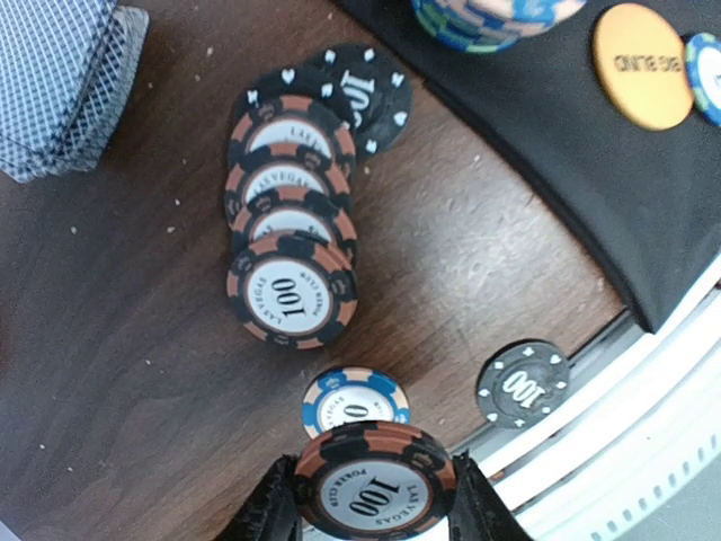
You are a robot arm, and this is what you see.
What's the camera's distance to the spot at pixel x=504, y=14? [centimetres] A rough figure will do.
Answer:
7 cm
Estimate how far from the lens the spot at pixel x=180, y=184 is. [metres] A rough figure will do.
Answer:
0.11 m
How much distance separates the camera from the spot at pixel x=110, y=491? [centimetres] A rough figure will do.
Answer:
15 cm
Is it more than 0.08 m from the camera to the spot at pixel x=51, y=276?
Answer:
yep
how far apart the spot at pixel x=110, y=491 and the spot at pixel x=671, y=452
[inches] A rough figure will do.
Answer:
12 in
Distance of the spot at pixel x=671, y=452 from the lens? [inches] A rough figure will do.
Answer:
6 in
